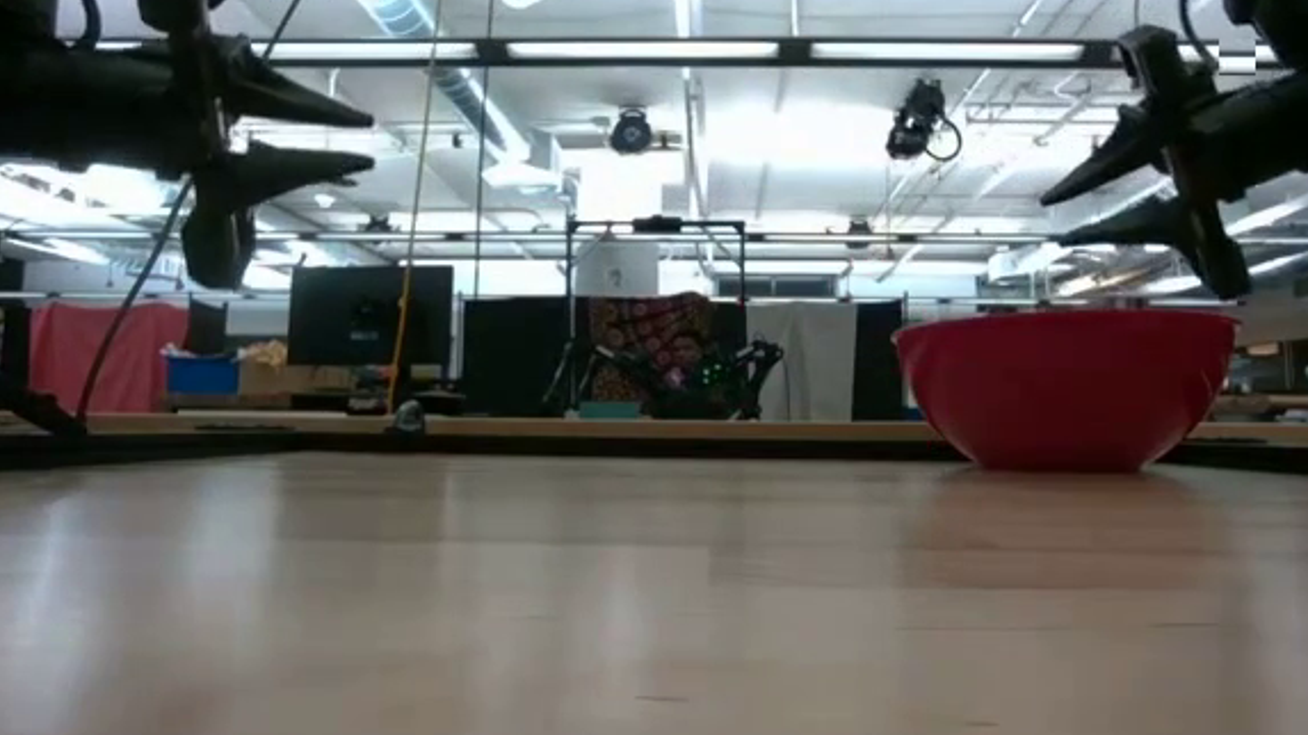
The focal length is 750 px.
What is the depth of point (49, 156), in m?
0.387
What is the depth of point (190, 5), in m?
0.358
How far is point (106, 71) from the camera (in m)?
0.380
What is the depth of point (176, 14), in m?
0.359
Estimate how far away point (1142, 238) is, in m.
0.485
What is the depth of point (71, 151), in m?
0.382
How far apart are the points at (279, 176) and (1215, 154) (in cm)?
55.0
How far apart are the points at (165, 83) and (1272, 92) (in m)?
0.622
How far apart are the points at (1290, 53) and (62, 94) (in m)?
0.701
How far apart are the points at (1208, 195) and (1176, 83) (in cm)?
8.8
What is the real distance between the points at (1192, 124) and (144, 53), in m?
0.611
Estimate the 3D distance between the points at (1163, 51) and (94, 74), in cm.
57.6
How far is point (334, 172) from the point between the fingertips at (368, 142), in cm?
2.7
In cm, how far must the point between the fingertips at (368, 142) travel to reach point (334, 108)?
2.7
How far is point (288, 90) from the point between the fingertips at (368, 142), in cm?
4.8
